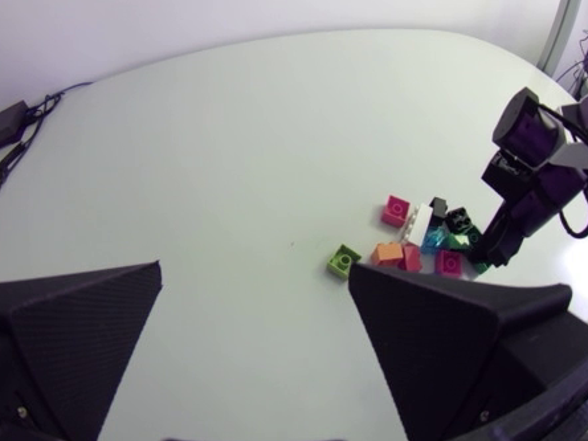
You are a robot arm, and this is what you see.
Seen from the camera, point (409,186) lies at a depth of 43.4 cm.
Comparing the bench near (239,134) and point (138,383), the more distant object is the bench near (239,134).
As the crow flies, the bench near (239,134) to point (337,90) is 21.8 cm.
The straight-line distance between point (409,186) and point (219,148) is 30.8 cm.
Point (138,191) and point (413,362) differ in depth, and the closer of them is point (413,362).
